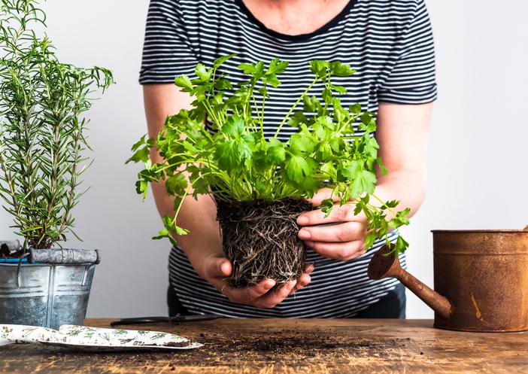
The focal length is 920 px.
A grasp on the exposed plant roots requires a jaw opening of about 10.9 cm.
